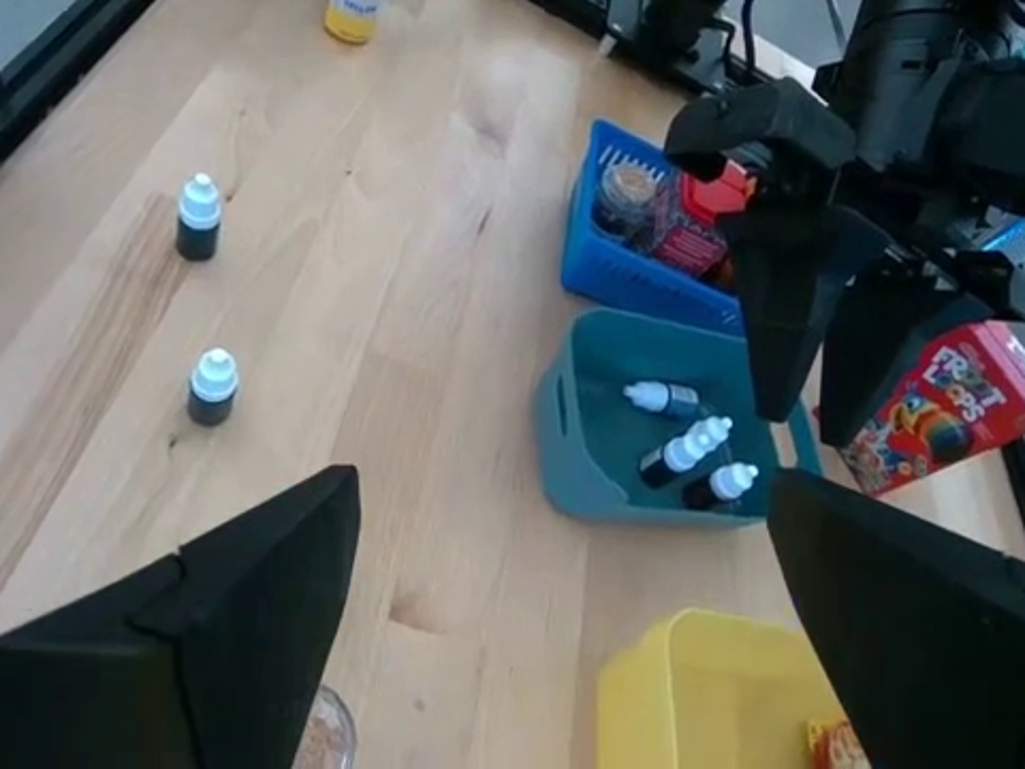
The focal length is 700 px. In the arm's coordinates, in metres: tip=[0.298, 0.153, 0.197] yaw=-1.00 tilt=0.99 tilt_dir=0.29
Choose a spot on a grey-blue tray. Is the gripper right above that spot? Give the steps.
Grey-blue tray: at (628, 436)
Spot straight below the gripper: (321, 698)
Offset right in the image ≈ 0.156 m
Offset up in the image ≈ 0.152 m
Image right, in the arm's axes = (cos(yaw), sin(yaw)) = (cos(-1.00), sin(-1.00)) = (0.540, -0.841)
Image up, in the arm's axes = (-sin(yaw), cos(yaw)) = (0.841, 0.540)
Move = offset right × image right + offset up × image up = 0.156 × (0.540, -0.841) + 0.152 × (0.841, 0.540) = (0.212, -0.049) m
New position = tip + move = (0.298, 0.153) + (0.212, -0.049) = (0.510, 0.104) m
Length of the move = √(0.212² + (-0.049)²) = 0.218 m
Lined up (within 0.02 m)? 0.218 ≥ 0.02, so no
